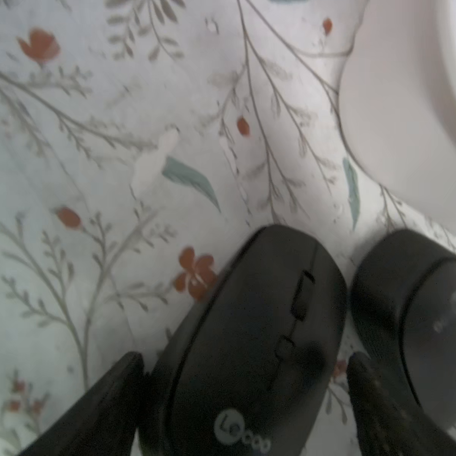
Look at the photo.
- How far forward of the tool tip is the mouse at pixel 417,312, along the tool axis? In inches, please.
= 0.6
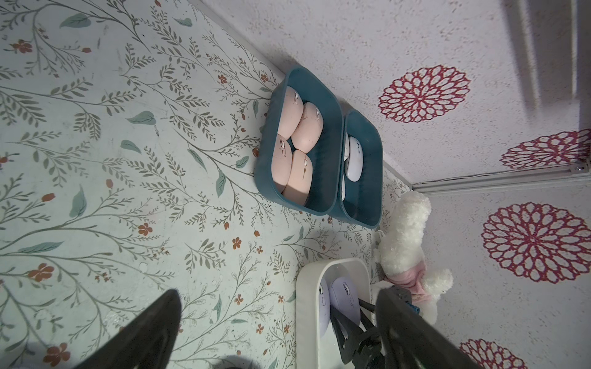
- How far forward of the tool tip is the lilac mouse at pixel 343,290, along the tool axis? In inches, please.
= 8.2
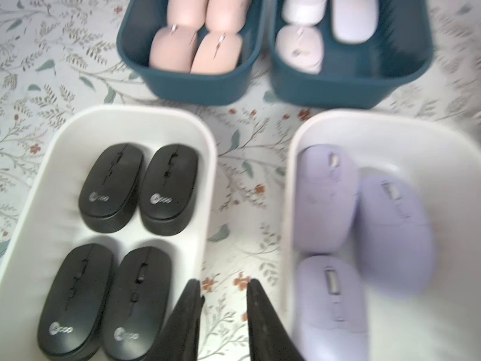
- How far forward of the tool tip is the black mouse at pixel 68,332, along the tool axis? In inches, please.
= 1.7
